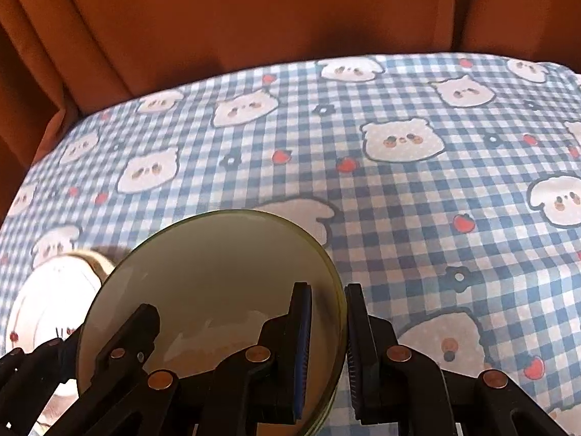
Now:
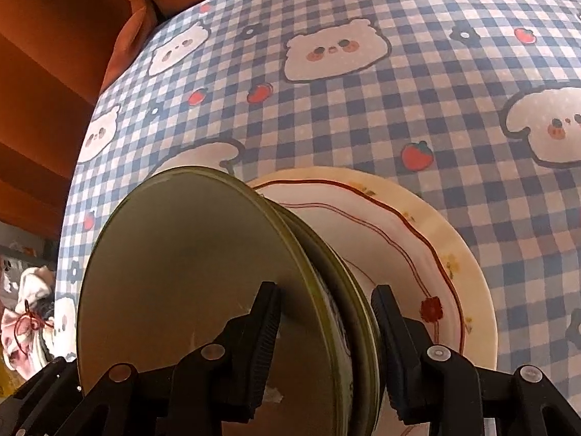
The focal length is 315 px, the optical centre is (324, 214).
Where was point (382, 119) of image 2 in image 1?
[148, 225]
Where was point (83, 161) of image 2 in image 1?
[10, 215]
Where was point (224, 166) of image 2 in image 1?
[71, 241]
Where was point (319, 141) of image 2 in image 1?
[115, 235]
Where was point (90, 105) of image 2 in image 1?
[24, 173]
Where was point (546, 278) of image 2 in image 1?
hidden
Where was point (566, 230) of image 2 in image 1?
hidden
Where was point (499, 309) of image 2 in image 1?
hidden
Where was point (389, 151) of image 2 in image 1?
hidden
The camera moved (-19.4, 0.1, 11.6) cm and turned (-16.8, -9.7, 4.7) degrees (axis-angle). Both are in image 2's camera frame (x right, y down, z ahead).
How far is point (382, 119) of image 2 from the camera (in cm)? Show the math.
Match in image 1: (148, 225)
Lens distortion: too large to triangulate
Depth by eye ≈ 23.0 cm
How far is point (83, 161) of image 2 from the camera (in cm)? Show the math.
Match in image 1: (10, 215)
Lens distortion: too large to triangulate
Depth by eye ≈ 33.6 cm
